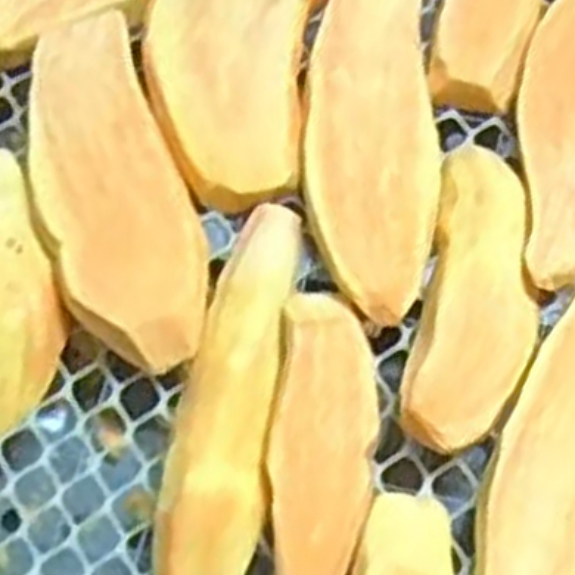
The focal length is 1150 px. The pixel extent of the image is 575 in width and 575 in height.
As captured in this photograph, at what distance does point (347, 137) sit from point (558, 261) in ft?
0.349

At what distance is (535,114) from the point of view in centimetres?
48.8

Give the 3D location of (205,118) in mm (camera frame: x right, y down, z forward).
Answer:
(-35, -74, 507)

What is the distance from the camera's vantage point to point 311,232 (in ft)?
1.634

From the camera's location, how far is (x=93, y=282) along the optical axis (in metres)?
0.473

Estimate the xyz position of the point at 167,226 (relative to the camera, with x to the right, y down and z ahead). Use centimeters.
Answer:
(-5.0, -2.6, 49.0)

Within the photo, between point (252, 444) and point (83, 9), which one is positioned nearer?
point (252, 444)

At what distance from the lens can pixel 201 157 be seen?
0.501 metres

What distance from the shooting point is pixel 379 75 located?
0.507 m

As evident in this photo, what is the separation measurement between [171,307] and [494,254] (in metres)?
0.135

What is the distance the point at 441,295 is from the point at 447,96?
98 millimetres

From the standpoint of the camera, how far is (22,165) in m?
0.505

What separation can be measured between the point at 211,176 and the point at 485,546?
0.627ft

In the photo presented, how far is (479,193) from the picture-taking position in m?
0.489

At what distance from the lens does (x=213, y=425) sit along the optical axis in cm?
46.6

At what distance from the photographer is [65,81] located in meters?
0.514

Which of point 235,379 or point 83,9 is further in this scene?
point 83,9

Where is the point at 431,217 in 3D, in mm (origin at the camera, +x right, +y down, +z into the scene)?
(62, -30, 488)

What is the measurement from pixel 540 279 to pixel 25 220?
21.6cm

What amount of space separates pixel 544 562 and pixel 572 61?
0.717 feet

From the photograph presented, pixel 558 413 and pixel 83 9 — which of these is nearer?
pixel 558 413
